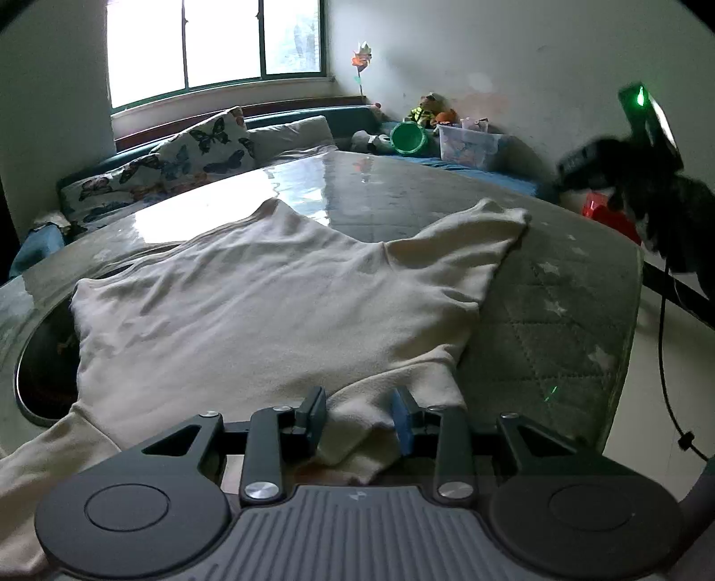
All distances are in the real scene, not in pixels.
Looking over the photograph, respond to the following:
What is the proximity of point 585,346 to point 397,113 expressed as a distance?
2683 millimetres

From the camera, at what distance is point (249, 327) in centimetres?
22.3

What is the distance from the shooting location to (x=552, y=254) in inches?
12.65

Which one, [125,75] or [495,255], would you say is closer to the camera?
[495,255]

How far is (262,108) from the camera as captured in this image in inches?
81.10

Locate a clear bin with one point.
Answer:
[467,143]

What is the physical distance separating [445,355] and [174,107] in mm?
2730

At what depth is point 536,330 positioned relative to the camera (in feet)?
0.730

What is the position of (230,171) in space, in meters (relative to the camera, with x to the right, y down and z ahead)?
(-0.734, -0.807, 1.656)

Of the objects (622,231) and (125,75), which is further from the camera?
(125,75)

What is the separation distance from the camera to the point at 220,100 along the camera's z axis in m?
2.074

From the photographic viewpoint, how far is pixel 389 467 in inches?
5.75

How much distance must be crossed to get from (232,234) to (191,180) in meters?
1.537

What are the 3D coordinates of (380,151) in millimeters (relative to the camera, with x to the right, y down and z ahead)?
(136, -1134, 2111)

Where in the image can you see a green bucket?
(409, 138)

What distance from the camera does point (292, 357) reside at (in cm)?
19.6

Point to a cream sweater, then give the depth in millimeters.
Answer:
(267, 304), 244 millimeters

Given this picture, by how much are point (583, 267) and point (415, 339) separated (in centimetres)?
24.1

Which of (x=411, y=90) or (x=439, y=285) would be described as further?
(x=411, y=90)

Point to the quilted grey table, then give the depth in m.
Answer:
[558, 313], 0.239 m

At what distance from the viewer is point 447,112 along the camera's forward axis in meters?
1.947
